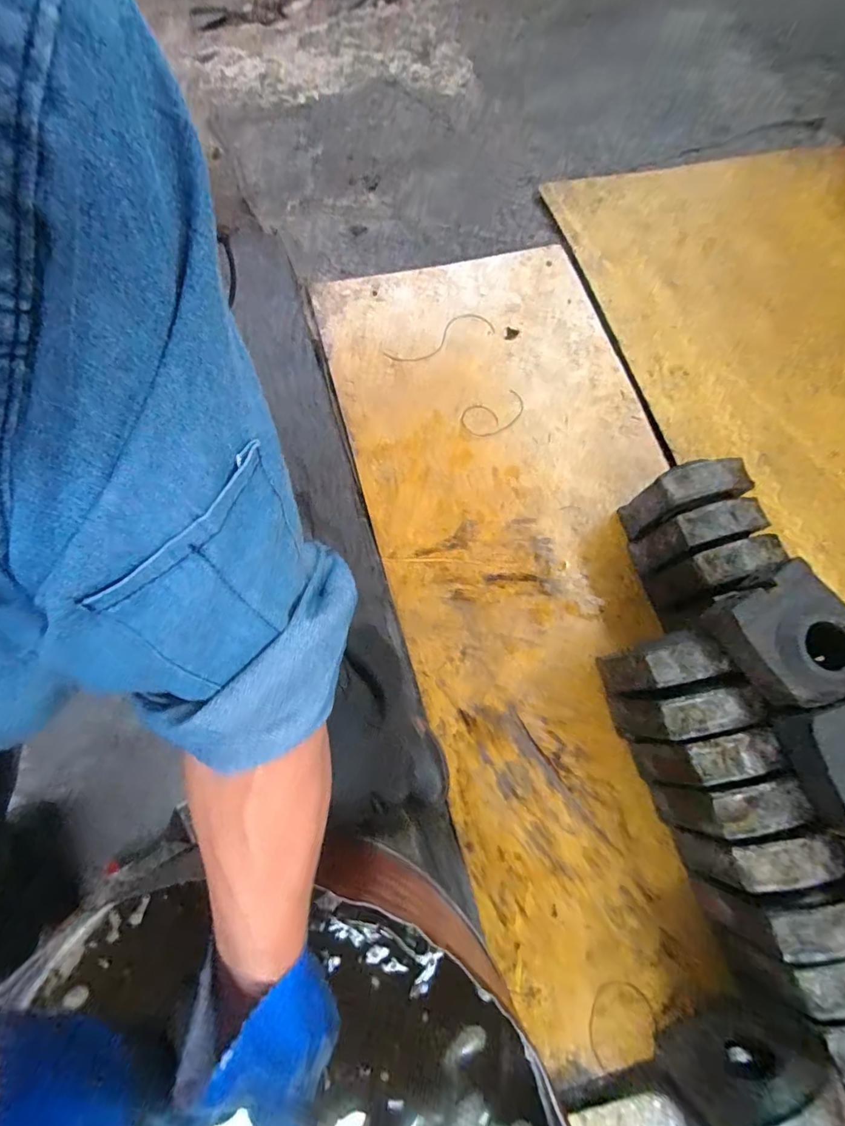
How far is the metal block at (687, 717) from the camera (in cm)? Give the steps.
Opposite edges: (614, 724), (763, 709)
Real size ≈ 25.5 cm
Apparent size = √((763 - 614)² + (724 - 709)²) = 150 px
Focal length ≈ 470 px
Depth = focal length × real size / apparent size = 470 × 25.5 / 150 = 79.9 cm
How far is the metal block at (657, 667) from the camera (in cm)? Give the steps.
Opposite edges: (601, 680), (720, 650)
Real size ≈ 21.3 cm
Apparent size = √((720 - 601)² + (680 - 650)²) = 123 px
Depth = focal length × real size / apparent size = 470 × 21.3 / 123 = 81.4 cm
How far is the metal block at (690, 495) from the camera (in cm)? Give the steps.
Opposite edges: (618, 519), (743, 466)
Real size ≈ 26.4 cm
Apparent size = √((743 - 618)² + (519 - 466)²) = 136 px
Depth = focal length × real size / apparent size = 470 × 26.4 / 136 = 91.2 cm
